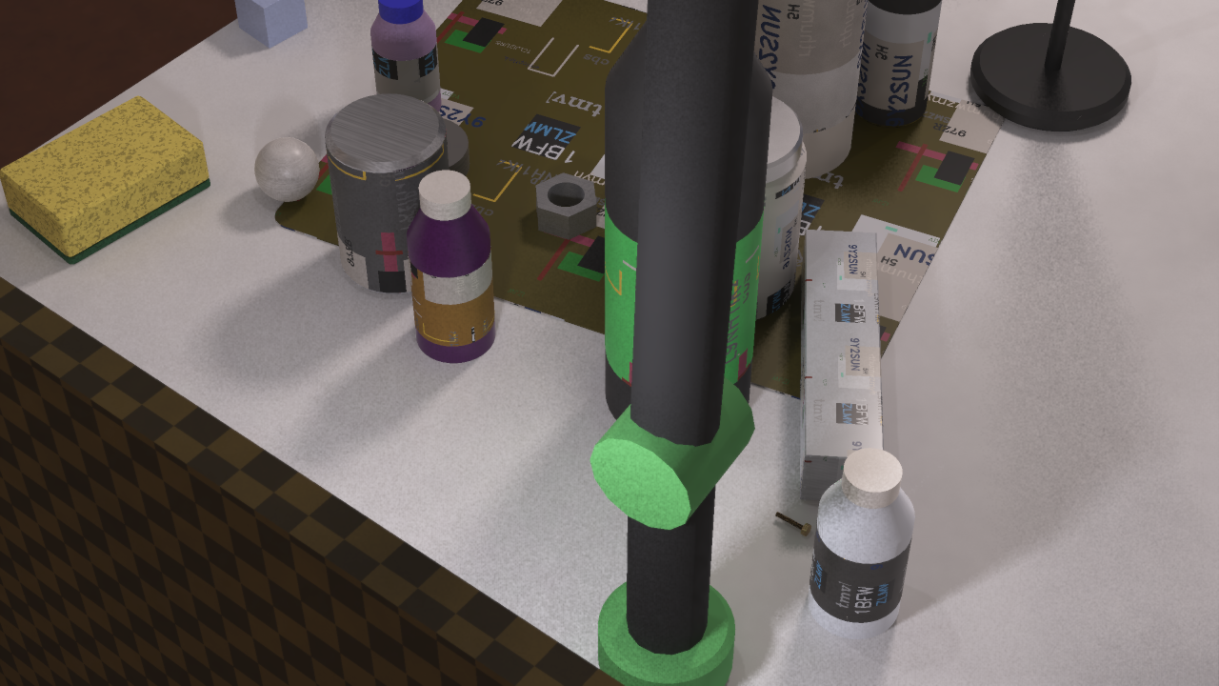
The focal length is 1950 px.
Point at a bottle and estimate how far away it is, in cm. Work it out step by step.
Pixel: (406, 51)
Edge pixels: (373, 58), (438, 53)
Size in pixels = √((438 − 373)² + (58 − 53)²) = 65 px
Actual size ≈ 4.4 cm
Depth = focal length × actual size ÷ size in pixels = 1950 × 4.4 ÷ 65 = 132.0 cm
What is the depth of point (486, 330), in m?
1.203
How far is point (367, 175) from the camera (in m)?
1.175
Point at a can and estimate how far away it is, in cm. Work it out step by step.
Pixel: (381, 183)
Edge pixels: (380, 95), (405, 292)
Size in pixels = √((405 − 380)² + (292 − 95)²) = 199 px
Actual size ≈ 12.5 cm
Depth = focal length × actual size ÷ size in pixels = 1950 × 12.5 ÷ 199 = 122.5 cm
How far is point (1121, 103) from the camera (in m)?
1.367
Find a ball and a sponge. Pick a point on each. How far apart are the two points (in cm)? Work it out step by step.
Ball: pixel (287, 169), depth ≈ 128.2 cm
Sponge: pixel (105, 179), depth ≈ 127.1 cm
Offset across the image ≈ 11.7 cm
Depth offset = 128.2 − 127.1 = 1.1 cm
Distance = √(offset across the image² + depth offset²) = √(11.7² + 1.1²) = 11.8 cm
